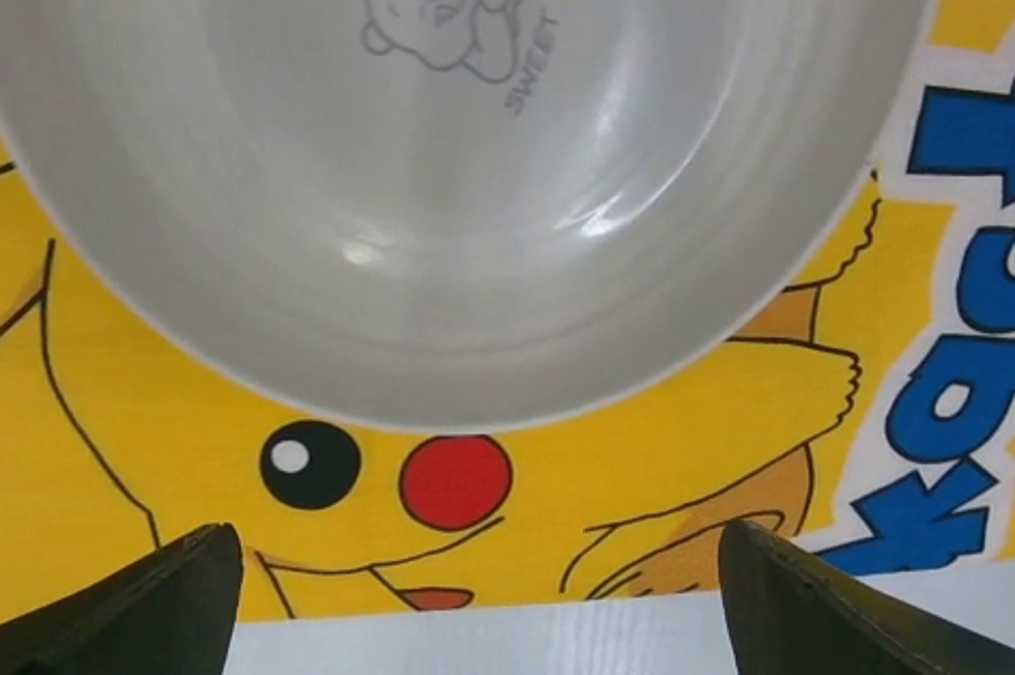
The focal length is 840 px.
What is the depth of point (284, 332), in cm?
20.5
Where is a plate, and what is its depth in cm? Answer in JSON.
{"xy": [433, 175], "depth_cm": 20.3}
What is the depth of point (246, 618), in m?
0.269
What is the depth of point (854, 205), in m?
0.227
